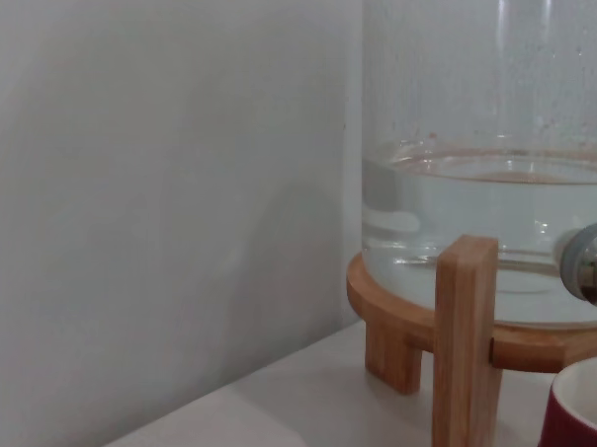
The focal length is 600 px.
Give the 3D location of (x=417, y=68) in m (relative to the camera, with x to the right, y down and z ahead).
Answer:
(0.053, -0.069, 0.269)

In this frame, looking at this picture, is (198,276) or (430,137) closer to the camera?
(430,137)

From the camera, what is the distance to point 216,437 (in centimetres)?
33.8

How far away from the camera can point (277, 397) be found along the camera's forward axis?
1.234 ft

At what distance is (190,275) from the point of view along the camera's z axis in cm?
36.2

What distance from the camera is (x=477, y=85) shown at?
0.256 m

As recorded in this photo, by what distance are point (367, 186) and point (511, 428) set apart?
17.1 centimetres

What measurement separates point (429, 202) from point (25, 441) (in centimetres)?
23.7

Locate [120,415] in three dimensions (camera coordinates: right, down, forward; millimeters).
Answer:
(-103, 111, 348)

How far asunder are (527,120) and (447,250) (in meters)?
0.074

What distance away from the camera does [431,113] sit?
0.267 metres

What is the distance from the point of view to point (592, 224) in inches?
8.96

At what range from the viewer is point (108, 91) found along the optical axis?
0.997 ft

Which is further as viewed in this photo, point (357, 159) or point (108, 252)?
point (357, 159)

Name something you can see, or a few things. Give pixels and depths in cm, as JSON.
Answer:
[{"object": "chrome tap", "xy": [595, 265], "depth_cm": 22.1}]

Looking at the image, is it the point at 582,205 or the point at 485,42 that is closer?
the point at 582,205

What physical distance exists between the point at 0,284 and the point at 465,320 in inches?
8.37

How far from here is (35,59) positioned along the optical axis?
0.277 m
